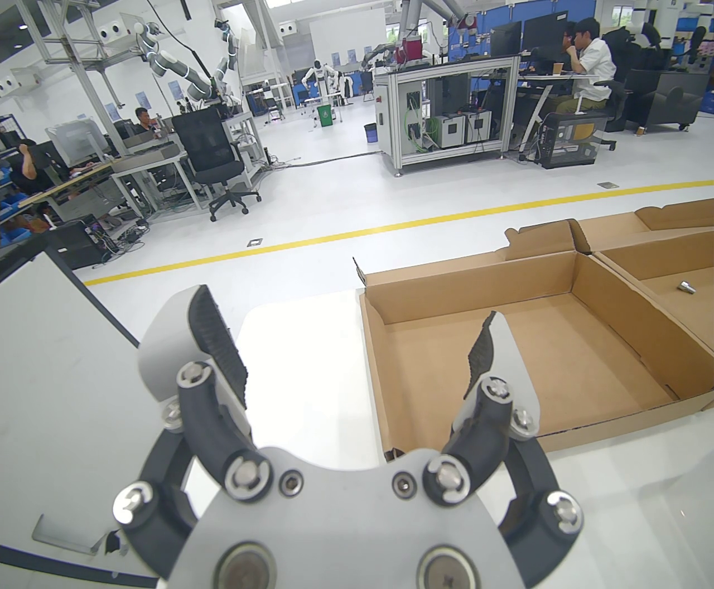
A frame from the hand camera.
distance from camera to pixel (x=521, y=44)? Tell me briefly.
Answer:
It's roughly 8.3 feet from the lens.
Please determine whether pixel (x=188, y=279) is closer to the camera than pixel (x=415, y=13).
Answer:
yes
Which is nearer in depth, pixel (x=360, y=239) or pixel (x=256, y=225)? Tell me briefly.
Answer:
That would be pixel (x=360, y=239).
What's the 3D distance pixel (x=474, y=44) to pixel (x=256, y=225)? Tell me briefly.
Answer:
approx 11.0 feet
